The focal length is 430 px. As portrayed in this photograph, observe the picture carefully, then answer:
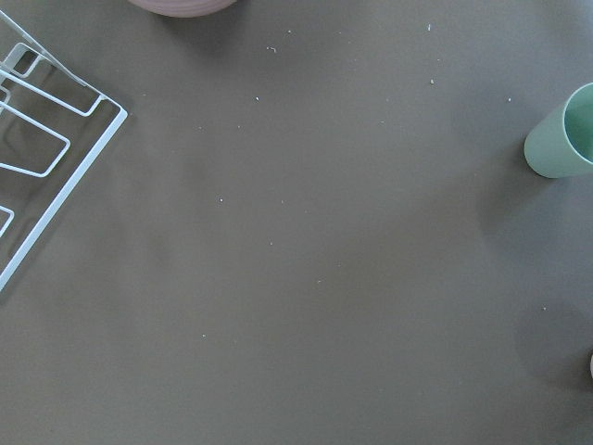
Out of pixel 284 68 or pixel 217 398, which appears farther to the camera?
pixel 284 68

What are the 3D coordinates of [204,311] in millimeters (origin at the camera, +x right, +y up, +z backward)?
(-89, -83, -415)

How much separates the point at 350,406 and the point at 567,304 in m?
0.234

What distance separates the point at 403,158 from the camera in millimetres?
434

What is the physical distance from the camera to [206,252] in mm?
421

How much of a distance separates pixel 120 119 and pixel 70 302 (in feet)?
0.611

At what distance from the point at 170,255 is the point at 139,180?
0.267 feet

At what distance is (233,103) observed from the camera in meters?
0.437

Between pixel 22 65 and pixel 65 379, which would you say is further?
pixel 22 65

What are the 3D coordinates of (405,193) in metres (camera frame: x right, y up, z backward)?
(0.108, 0.032, -0.430)

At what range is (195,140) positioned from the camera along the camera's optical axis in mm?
432

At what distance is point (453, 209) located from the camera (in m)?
0.429

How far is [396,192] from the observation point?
0.430 m

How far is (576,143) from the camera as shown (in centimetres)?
43.2

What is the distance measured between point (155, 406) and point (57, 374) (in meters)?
0.097

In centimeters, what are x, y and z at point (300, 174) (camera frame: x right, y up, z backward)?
(0.4, 5.0, -43.0)

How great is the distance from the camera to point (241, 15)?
1.467 feet

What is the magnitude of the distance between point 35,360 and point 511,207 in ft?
1.593

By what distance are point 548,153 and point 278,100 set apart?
25.9 cm

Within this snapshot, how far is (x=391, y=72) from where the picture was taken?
17.46 inches

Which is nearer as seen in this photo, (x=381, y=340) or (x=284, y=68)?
(x=381, y=340)
